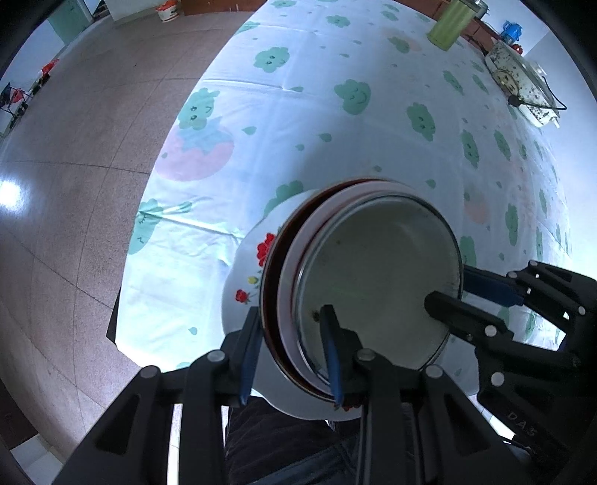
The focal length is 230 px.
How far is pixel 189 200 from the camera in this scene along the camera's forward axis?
7.69 inches

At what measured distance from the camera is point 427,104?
0.757 feet

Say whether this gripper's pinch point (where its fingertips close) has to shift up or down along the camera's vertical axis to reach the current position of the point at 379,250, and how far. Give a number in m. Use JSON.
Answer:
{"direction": "up", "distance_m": 0.038}

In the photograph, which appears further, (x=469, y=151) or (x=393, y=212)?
(x=469, y=151)

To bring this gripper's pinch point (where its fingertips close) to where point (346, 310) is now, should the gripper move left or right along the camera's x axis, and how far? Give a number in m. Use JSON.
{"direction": "right", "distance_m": 0.035}

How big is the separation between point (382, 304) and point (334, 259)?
0.046 m

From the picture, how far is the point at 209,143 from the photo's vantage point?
202 millimetres

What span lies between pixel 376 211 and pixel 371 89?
0.219m

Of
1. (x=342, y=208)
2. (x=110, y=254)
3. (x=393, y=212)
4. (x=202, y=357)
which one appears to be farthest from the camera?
(x=110, y=254)

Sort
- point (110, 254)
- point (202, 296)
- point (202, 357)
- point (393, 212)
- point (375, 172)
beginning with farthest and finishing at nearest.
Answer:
point (110, 254)
point (375, 172)
point (202, 296)
point (393, 212)
point (202, 357)

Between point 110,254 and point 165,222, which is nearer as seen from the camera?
point 165,222

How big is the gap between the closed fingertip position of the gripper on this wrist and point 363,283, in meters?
0.050

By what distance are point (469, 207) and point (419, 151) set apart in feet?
0.311

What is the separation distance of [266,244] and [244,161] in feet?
0.334

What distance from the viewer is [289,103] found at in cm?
21.2

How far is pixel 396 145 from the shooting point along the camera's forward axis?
0.712 ft

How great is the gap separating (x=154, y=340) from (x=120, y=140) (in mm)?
1516

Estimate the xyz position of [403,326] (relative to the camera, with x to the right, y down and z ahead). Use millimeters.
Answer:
(73, 47, 132)

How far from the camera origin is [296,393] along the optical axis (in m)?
0.141

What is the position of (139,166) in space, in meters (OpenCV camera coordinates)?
(-0.867, -0.503, 1.012)

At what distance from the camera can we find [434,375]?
0.199ft

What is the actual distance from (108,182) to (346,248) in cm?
148.1

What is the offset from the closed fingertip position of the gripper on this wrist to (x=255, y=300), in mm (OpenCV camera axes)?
(-24, -5, 17)

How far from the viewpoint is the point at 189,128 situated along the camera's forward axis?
20.2cm

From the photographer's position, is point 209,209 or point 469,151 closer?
point 209,209

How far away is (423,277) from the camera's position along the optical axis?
129 millimetres

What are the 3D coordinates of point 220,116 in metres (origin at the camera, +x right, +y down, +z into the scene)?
(-0.077, -0.150, 0.205)
